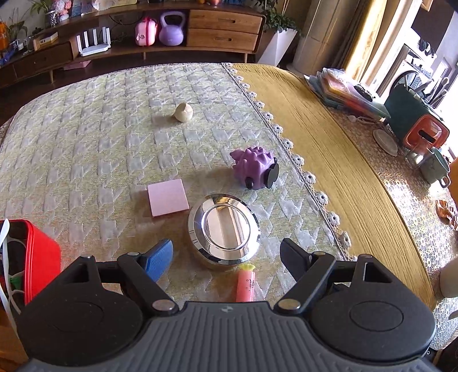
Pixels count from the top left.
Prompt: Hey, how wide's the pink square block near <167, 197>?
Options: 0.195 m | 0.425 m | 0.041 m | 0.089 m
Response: 0.041 m

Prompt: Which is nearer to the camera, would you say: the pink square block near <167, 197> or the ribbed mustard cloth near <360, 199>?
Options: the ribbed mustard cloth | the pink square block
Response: the pink square block

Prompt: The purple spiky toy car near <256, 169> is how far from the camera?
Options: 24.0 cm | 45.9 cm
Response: 24.0 cm

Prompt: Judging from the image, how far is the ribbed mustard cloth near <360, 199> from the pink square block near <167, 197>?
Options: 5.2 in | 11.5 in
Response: 11.5 in

